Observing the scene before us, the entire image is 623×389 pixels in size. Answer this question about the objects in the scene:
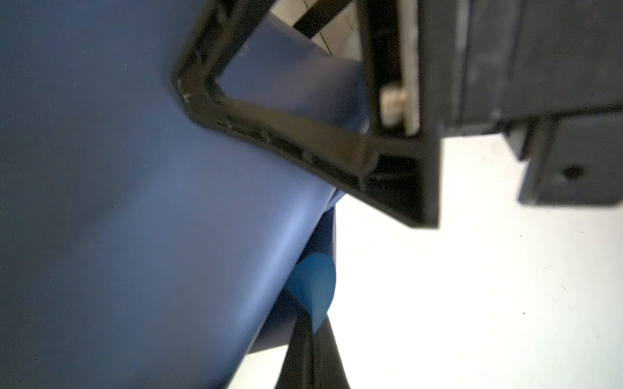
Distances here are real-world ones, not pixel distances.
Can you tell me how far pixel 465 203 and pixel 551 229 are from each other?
3.39 inches

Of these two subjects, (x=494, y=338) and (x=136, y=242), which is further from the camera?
(x=494, y=338)

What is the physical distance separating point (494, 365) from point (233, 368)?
190mm

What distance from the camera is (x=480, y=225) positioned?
18.1 cm

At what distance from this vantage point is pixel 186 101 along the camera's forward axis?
8.1 cm

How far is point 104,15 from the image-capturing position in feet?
0.29

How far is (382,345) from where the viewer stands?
14.9 cm

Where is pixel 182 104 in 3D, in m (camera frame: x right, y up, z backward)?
(-0.047, 0.031, -0.084)

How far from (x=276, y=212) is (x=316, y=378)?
0.05 meters

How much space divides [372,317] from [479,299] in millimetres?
87

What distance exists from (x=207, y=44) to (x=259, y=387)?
0.16 metres

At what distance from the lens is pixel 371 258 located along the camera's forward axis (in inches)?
6.23

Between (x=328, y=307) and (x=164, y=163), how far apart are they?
0.07 m

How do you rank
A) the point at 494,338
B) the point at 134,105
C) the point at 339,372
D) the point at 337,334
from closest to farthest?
the point at 339,372, the point at 134,105, the point at 337,334, the point at 494,338

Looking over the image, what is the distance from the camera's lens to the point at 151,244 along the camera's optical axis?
7.7 cm

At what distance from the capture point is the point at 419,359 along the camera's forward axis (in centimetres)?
15.2

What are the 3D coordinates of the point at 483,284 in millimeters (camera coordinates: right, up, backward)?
(132, -64, -172)

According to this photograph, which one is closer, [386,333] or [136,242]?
[136,242]

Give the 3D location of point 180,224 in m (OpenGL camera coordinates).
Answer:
(-0.045, -0.009, -0.078)

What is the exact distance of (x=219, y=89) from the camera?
79 millimetres

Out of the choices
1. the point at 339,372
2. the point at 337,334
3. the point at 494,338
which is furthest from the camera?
the point at 494,338

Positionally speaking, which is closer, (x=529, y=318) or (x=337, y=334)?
(x=337, y=334)

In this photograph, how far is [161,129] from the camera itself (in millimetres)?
83
